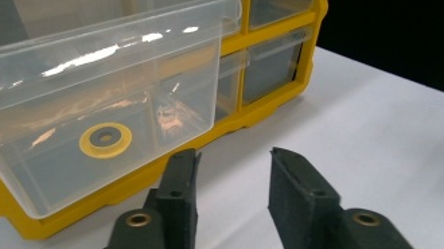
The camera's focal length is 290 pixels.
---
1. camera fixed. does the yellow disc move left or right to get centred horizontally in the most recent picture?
right
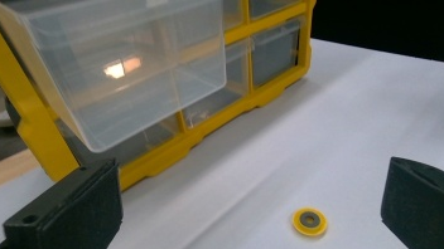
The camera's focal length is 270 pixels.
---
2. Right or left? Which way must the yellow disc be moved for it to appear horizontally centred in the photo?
left
